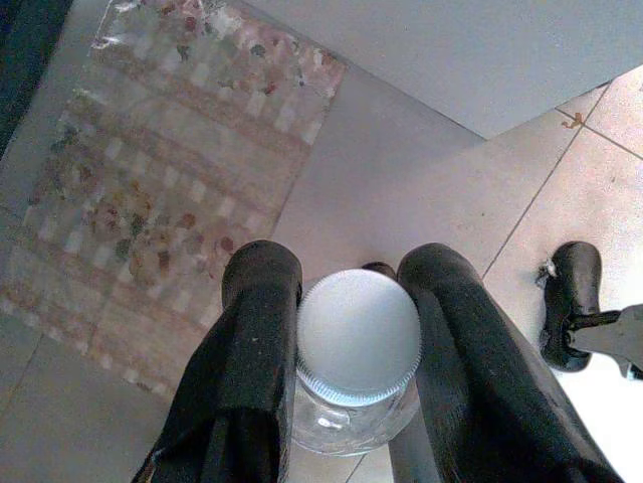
How far off is the patterned mat located at (151,201) from whoever took this picture? Roughly is fine. Answer in a sentence.
The estimated depth of the patterned mat located at (151,201) from the camera is 0.66 m.
Checking: how far is the pale ribbed lid located at (359,337) from my camera right now? Roughly is fine. Answer in a sentence.
From the viewpoint of this photo, the pale ribbed lid located at (359,337) is 0.08 m away.
I want to know how far pixel (355,426) is from the camera. Roughly is fine. Tell me briefly.
From the lens, pixel (355,426) is about 0.10 m away.
So which is further, pixel (305,424) or pixel (90,222)? Answer in a sentence.
Between pixel (305,424) and pixel (90,222), the one lying at greater depth is pixel (90,222).
Depth of pixel (177,203) from the viewer? Roughly is fine. Tell me briefly.
Pixel (177,203) sits 0.66 m from the camera.
how far apart pixel (591,376) and the pale ribbed lid located at (359,337)
Roughly is fine. Answer in a sentence.
The vector from pixel (591,376) to the pale ribbed lid located at (359,337) has a length of 0.71 m.
How far is the patterned mat located at (151,201) from pixel (355,426)? Roughly is fine. Answer in a sentence.
The distance of the patterned mat located at (151,201) from pixel (355,426) is about 0.64 m.
